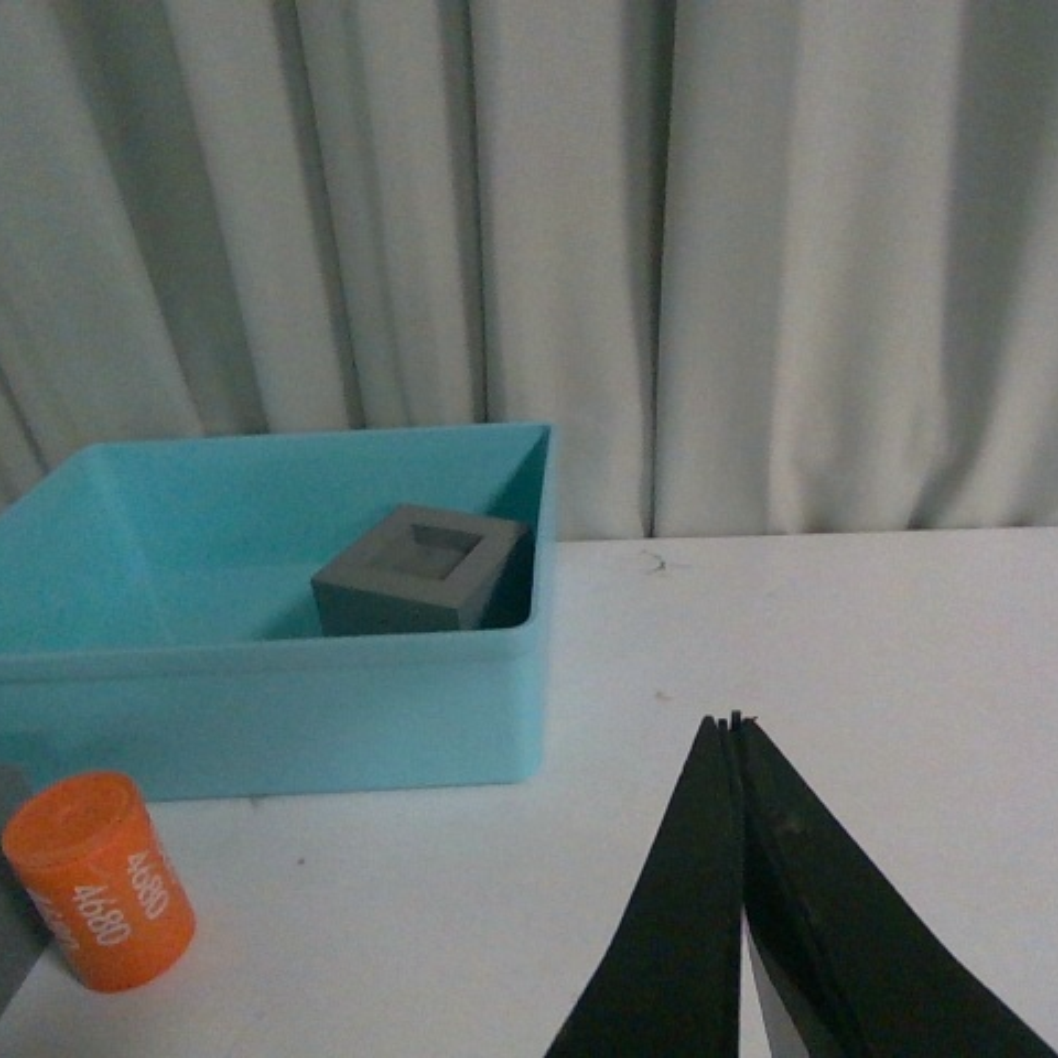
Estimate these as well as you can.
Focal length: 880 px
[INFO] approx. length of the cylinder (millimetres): 89
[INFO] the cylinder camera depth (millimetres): 320
